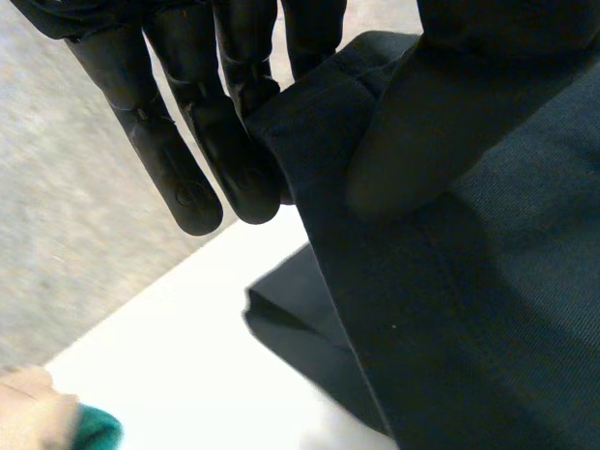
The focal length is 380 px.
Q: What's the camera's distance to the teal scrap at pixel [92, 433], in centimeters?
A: About 29.7 centimeters
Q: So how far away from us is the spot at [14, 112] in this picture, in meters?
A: About 0.518 meters
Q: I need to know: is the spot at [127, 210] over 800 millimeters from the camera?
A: No
